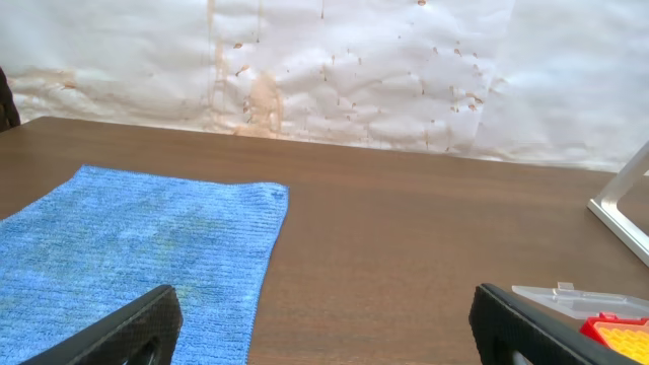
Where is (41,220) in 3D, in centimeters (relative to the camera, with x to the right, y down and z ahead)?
(-31.0, 4.1, 36.4)

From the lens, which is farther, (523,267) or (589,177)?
(589,177)

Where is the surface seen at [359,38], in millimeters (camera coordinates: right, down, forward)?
(69, -242, 544)

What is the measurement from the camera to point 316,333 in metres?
0.278

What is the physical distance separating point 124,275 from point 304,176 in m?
0.272

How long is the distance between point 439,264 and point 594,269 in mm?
187

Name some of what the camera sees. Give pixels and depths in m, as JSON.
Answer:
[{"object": "cloth", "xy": [132, 254], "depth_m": 0.333}]

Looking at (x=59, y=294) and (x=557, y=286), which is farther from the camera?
(x=557, y=286)

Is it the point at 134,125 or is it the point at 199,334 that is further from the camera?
the point at 134,125

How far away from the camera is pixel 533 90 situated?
0.570m

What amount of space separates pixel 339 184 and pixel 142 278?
28.6 cm

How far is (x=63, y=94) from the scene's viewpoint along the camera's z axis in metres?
0.608

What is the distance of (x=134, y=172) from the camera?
0.466 meters

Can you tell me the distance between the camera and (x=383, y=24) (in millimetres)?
533

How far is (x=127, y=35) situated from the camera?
21.88 inches

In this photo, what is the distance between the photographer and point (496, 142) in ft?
2.013

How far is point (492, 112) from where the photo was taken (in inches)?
23.15

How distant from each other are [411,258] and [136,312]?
32.9 cm
